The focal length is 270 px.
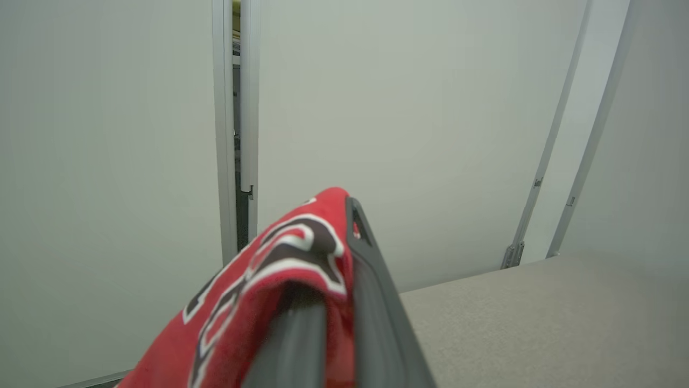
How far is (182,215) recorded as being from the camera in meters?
0.507

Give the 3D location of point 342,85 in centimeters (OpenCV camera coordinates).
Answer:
(0.0, -22.2, 54.9)

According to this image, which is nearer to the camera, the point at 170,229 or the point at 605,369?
the point at 605,369

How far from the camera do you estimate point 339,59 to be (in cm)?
52.9

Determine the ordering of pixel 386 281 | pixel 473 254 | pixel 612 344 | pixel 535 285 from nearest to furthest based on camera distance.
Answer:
pixel 386 281, pixel 612 344, pixel 535 285, pixel 473 254

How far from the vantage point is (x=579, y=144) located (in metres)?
0.862

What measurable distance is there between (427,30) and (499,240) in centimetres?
83.8

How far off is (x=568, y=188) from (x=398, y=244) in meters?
0.665

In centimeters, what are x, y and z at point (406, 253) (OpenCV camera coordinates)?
(19.8, 19.1, 82.3)

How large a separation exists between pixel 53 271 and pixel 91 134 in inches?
10.25

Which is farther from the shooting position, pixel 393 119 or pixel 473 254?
pixel 473 254

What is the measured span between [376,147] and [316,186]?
0.175 m

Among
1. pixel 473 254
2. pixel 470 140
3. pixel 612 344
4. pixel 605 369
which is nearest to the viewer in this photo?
pixel 605 369

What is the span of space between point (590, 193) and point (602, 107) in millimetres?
278

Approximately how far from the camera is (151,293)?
1.734 feet

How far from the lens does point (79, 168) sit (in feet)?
1.347

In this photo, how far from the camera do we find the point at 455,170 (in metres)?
0.784

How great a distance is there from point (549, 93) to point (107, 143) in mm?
1181

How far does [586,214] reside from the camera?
86.1 cm

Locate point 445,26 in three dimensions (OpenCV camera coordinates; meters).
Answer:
(0.239, -0.382, 0.598)

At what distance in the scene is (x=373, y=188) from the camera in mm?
678

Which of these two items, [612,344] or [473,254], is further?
[473,254]

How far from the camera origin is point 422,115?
0.662 metres
